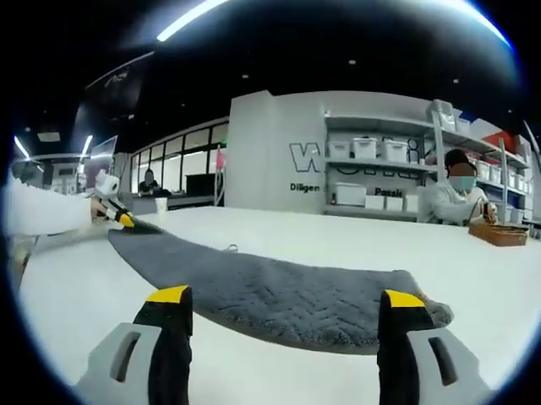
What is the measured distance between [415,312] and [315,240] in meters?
0.413

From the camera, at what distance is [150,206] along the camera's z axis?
2102mm

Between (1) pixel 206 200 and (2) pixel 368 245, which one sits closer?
(2) pixel 368 245

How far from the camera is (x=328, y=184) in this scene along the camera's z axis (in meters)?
2.526

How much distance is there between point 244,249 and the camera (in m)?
0.394

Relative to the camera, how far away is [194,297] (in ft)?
0.605

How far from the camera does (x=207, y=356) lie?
0.338ft

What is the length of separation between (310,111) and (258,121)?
0.881 metres

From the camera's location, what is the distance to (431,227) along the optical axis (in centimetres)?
66.0

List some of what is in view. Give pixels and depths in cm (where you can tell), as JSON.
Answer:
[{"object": "person", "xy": [453, 202]}, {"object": "wicker basket", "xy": [499, 236]}, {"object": "towel", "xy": [279, 286], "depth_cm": 23.1}]

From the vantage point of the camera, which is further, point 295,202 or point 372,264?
point 295,202

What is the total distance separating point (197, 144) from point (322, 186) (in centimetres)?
335.5

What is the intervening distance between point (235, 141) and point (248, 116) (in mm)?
488

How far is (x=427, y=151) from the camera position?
1930mm

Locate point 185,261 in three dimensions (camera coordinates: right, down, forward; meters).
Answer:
(-0.172, 0.093, 0.283)

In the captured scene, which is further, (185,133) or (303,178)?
(185,133)

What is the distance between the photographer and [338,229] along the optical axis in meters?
0.642

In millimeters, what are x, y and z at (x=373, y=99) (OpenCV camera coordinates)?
(1483, -1791, 2173)
